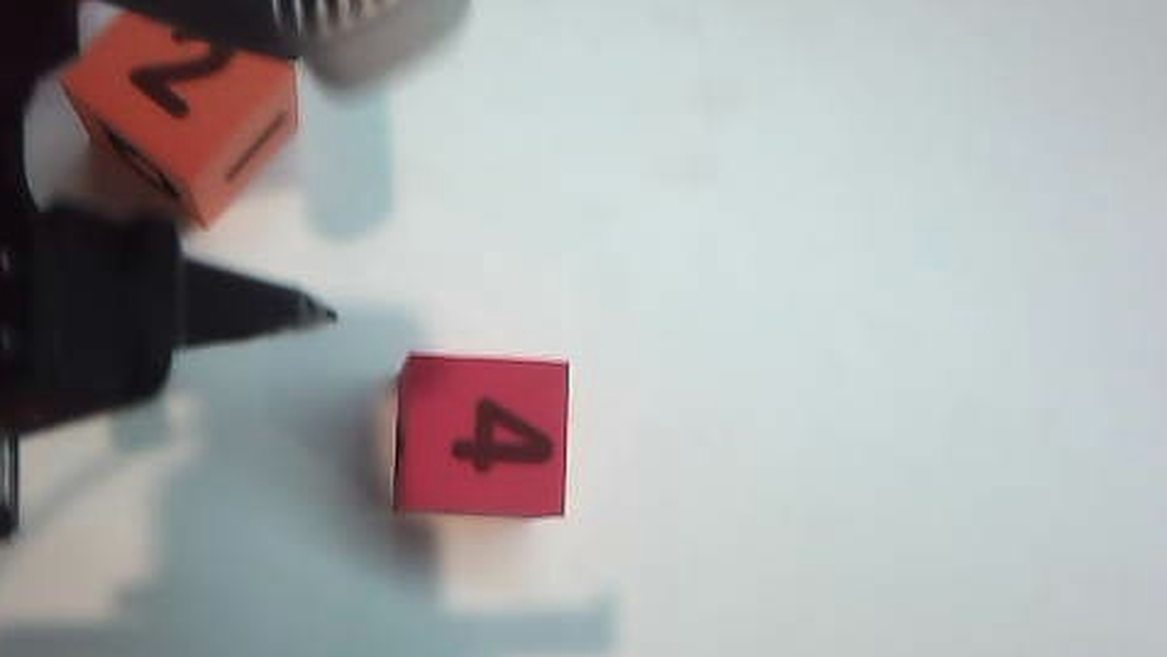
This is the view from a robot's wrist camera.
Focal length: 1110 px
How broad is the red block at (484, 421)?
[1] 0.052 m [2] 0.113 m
[1]
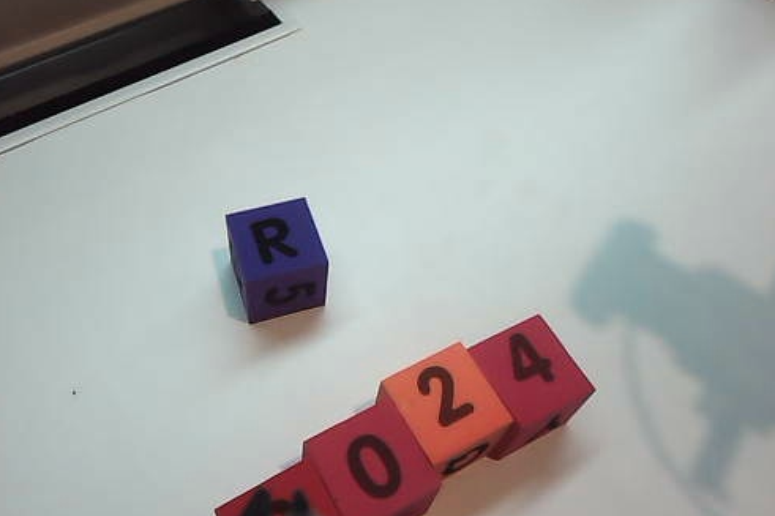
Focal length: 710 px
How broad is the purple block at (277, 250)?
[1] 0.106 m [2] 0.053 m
[2]
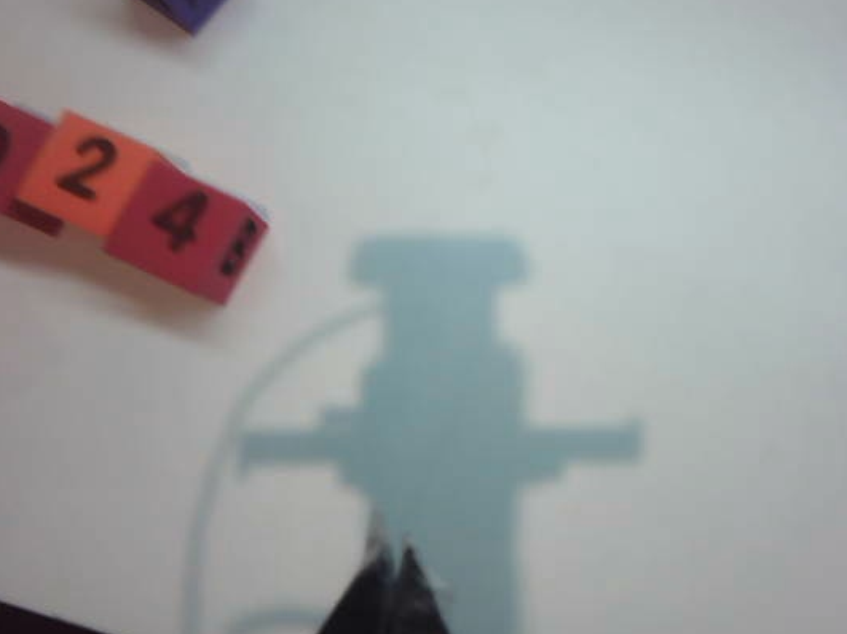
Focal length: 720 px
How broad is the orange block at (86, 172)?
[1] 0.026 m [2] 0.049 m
[2]
